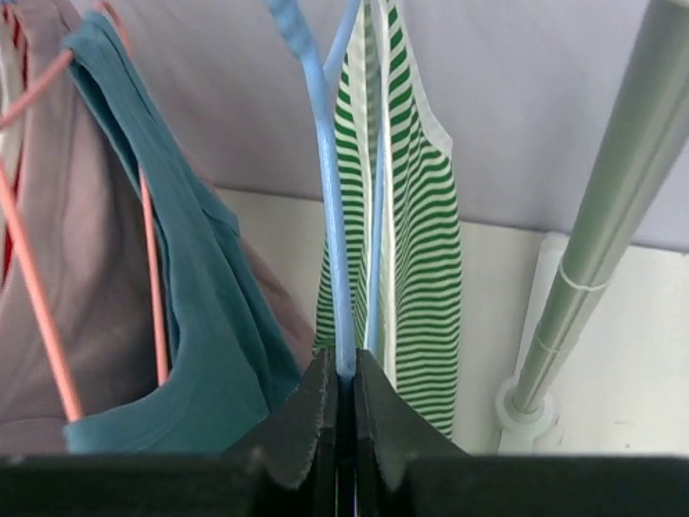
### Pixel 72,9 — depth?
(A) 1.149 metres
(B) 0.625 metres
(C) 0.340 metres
C

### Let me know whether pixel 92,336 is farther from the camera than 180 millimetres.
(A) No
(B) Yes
B

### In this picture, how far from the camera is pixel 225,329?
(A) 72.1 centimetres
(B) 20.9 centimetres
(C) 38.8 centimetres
C

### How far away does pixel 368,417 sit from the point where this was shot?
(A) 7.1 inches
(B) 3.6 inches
B

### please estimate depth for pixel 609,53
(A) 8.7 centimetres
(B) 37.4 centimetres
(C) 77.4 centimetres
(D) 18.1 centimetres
B

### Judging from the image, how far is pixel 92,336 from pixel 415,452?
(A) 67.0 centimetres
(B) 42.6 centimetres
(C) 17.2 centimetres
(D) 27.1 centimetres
D

